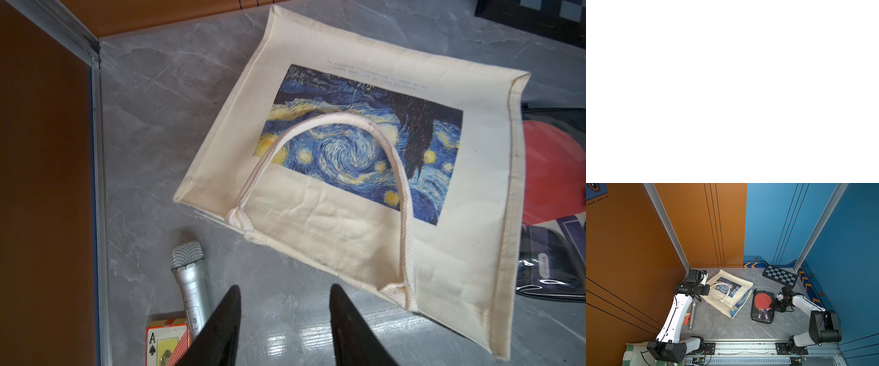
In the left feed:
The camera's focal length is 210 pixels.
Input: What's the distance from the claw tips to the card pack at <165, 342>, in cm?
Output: Looks like 32.8 cm.
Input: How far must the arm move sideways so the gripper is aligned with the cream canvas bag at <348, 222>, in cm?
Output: It's 6.8 cm right.
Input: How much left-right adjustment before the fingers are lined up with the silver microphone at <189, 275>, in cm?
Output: Roughly 14.3 cm left.
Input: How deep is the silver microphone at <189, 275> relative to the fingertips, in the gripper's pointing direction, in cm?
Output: Around 14.6 cm to go.
